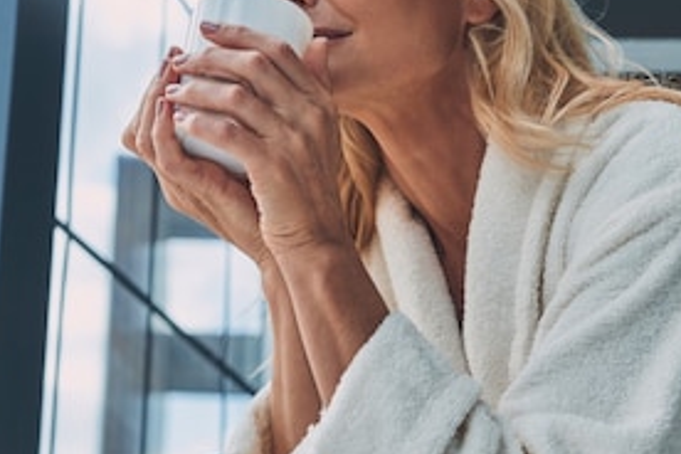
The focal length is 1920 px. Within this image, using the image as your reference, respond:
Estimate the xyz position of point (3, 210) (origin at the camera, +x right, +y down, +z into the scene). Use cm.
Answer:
(-45, -2, 253)

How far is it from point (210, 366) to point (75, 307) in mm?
770

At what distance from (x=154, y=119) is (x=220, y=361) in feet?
7.76

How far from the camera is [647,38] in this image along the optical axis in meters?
4.96

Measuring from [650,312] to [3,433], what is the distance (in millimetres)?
1390

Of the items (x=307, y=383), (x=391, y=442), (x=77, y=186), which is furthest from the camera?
(x=77, y=186)

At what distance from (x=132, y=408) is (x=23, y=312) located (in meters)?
0.65

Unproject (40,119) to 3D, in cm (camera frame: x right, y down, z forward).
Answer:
(-41, -15, 264)

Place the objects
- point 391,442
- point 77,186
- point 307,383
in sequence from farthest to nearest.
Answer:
point 77,186 → point 307,383 → point 391,442

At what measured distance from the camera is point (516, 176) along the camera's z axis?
1.45m

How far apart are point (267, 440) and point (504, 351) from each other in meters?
0.19

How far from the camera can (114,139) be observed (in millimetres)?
3156

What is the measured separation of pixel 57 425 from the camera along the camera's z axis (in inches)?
110

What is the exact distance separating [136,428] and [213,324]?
489mm

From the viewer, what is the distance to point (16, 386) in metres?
2.52

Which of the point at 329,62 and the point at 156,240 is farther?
the point at 156,240

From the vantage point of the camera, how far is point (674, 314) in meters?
1.25

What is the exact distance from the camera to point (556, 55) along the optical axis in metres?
1.60

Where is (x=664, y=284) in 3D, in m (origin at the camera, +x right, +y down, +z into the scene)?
(0.21, 0.04, 1.26)

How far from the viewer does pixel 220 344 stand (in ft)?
12.1

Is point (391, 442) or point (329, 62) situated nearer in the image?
point (391, 442)

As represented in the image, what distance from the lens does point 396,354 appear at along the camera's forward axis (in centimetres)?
119
